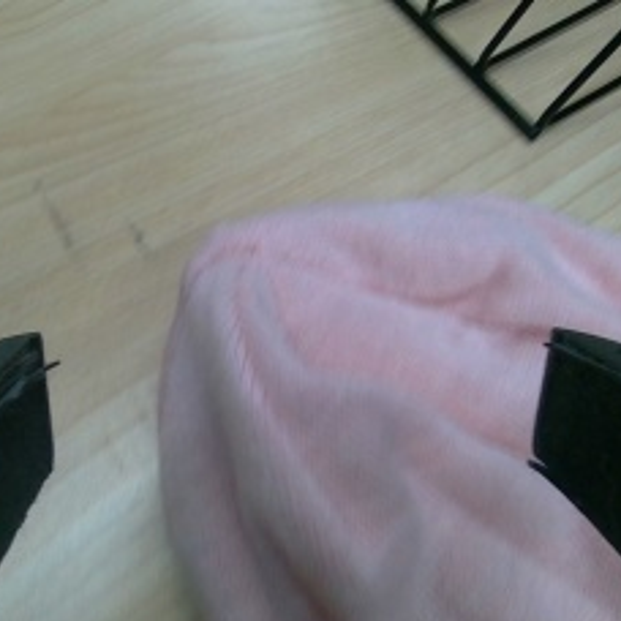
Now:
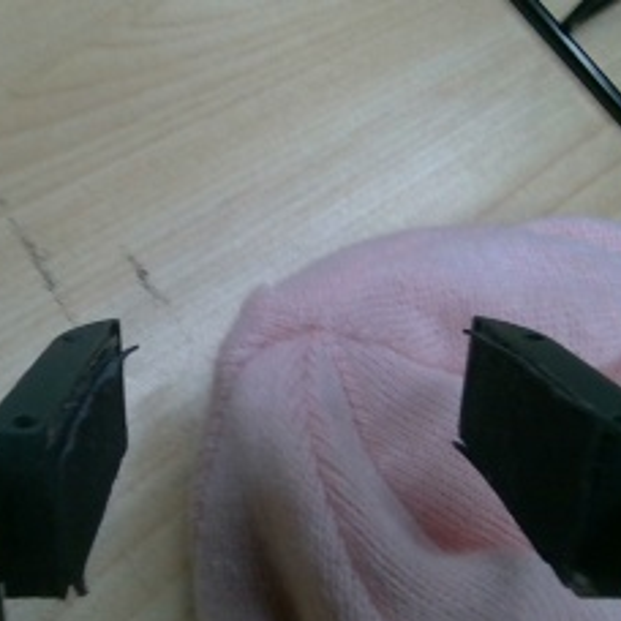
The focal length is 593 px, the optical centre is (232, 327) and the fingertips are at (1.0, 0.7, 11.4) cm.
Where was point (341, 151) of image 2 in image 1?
[299, 154]
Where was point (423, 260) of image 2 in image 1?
[343, 211]
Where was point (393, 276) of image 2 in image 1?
[318, 219]
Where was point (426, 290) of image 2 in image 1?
[342, 226]
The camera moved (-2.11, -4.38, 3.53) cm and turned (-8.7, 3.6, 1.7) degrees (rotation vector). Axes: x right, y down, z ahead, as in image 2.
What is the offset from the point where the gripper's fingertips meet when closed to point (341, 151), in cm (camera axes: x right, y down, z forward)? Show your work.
Match in image 1: (299, 154)
Lens distortion: small
Without the rotation = (299, 154) rotated by (8.7, -3.6, -1.7) degrees = (257, 51)
Parallax in y = 51 - 151 = -100 px
Pixels from centre = 51 - 327 = -276 px
Depth = (focal length * move down - pixels from centre * move ahead) / parallax = (593 * (-4.38) - (-276) * 3.53) / (-100) = (-2597.34 - (-974.28)) / (-100) = -1623.06 / (-100) = 16.2 cm
Right of the camera = (x - centre x) * depth / focal length = (341 - 232) * 16.2 / 593 = 3.0 cm
Down from the camera = (y - centre y) * depth / focal length = (151 - 327) * 16.2 / 593 = -4.8 cm
Offset = (right, down, depth) - fingertips = (3.0, -4.8, 16.2) - (1.0, 0.7, 11.4) = (2.0, -5.5, 4.8) cm
Between the fingers? no
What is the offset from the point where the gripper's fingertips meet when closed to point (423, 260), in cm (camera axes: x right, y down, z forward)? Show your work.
Match in image 1: (343, 211)
Lens distortion: small
Without the rotation = (343, 211) rotated by (8.7, -3.6, -1.7) degrees = (304, 113)
Parallax in y = 113 - 260 = -147 px
Pixels from centre = 113 - 327 = -214 px
Depth = (focal length * move down - pixels from centre * move ahead) / parallax = (593 * (-4.38) - (-214) * 3.53) / (-147) = (-2597.34 - (-755.42)) / (-147) = -1841.92 / (-147) = 12.5 cm
Right of the camera = (x - centre x) * depth / focal length = (423 - 232) * 12.5 / 593 = 4.0 cm
Down from the camera = (y - centre y) * depth / focal length = (260 - 327) * 12.5 / 593 = -1.4 cm
Offset = (right, down, depth) - fingertips = (4.0, -1.4, 12.5) - (1.0, 0.7, 11.4) = (3.0, -2.1, 1.1) cm
Between the fingers? no
